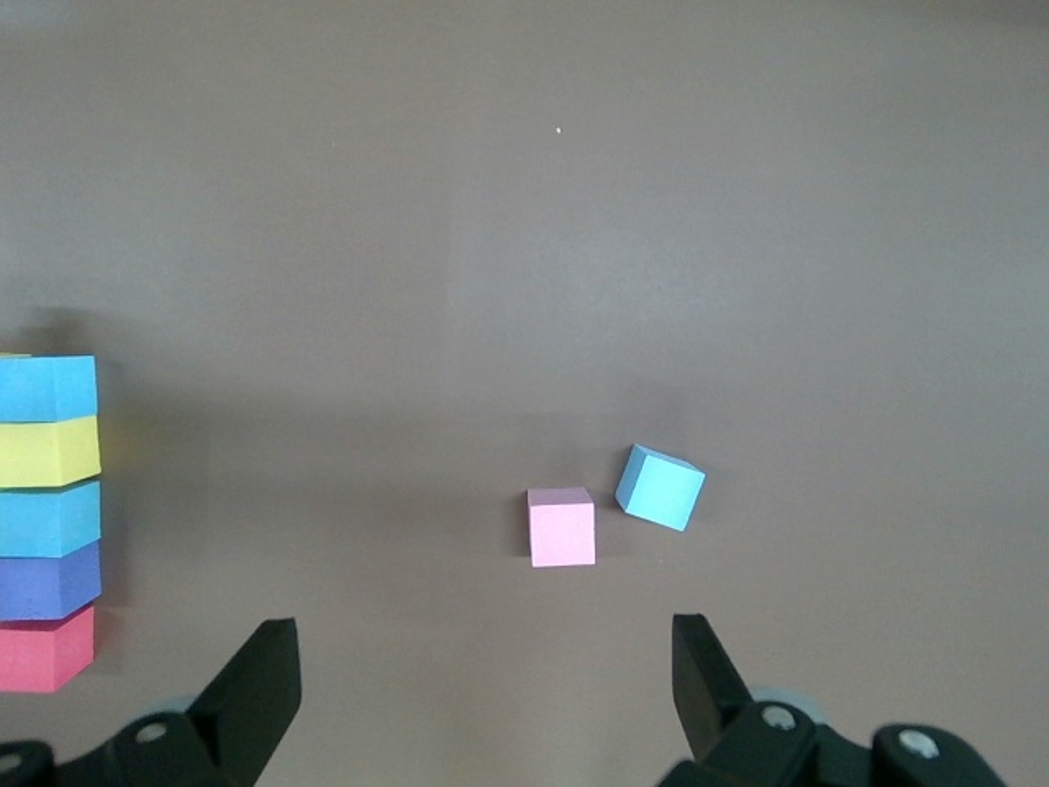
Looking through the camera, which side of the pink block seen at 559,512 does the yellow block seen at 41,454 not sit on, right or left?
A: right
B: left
A
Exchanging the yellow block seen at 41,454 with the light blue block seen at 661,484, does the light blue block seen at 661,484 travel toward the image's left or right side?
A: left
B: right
A
